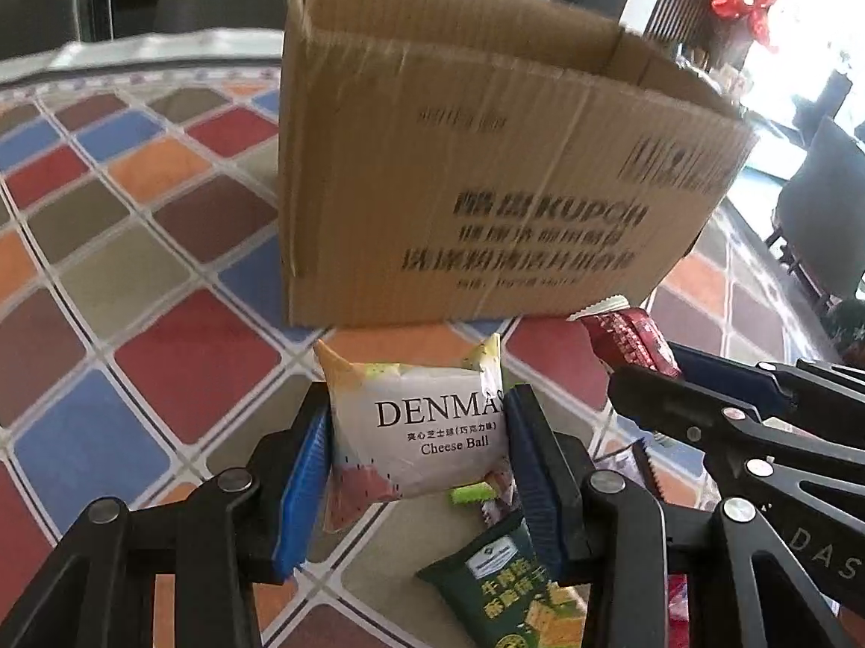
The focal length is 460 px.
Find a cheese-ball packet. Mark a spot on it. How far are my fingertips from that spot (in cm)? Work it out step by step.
Where the fingertips would meet: at (419, 398), depth ≈ 13.1 cm
Cheese-ball packet: at (415, 429), depth ≈ 10.4 cm
Forward = object depth - fingertip depth = 10.4 - 13.1 = -2.7 cm
Right of the fingertips ≈ -0.1 cm
Down from the fingertips ≈ 0.1 cm
Total distance = √(forward² + right² + down²) = √((-2.7)² + (-0.1)² + 0.1²) = 2.7 cm
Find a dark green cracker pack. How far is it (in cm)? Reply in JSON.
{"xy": [527, 621], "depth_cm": 14.2}
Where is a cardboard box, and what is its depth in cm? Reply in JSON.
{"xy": [485, 153], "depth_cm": 16.3}
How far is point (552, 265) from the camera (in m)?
0.227
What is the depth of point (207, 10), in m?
0.489
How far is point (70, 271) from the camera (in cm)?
21.8
